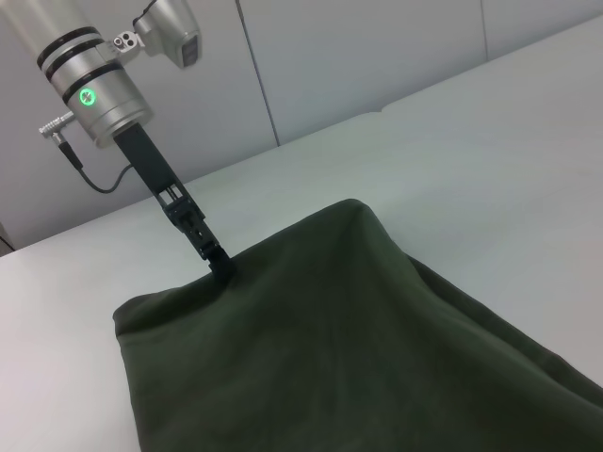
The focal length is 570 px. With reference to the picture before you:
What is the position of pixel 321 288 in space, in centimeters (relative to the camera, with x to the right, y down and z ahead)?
(1.2, 5.1, 48.0)

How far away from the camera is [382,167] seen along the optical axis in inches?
27.54

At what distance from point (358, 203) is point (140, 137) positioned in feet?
0.724

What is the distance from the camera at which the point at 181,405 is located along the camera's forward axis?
0.405m

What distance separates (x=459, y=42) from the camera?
3.096ft

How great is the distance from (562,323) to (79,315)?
44.0 centimetres

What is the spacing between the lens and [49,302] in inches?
24.21

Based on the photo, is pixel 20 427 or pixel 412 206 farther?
pixel 412 206

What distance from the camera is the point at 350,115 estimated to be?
915 mm

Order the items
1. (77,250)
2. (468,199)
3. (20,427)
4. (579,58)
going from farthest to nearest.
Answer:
1. (579,58)
2. (77,250)
3. (468,199)
4. (20,427)

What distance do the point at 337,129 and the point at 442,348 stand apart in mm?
542

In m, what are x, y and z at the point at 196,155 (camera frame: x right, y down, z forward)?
(-0.164, -0.108, 0.849)

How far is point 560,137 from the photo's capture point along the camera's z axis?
636mm

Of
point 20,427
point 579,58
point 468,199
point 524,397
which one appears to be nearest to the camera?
point 524,397

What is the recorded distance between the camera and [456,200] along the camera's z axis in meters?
0.575

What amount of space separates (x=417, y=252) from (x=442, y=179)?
0.489ft

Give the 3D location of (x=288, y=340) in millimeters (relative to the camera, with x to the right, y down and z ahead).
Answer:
(-14, 86, 436)

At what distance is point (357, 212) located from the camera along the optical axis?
55.4cm

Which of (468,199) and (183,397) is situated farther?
(468,199)

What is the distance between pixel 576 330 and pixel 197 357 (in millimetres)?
271

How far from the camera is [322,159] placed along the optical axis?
2.546 ft

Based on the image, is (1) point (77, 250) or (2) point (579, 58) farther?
(2) point (579, 58)

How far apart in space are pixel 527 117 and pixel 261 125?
0.376 metres
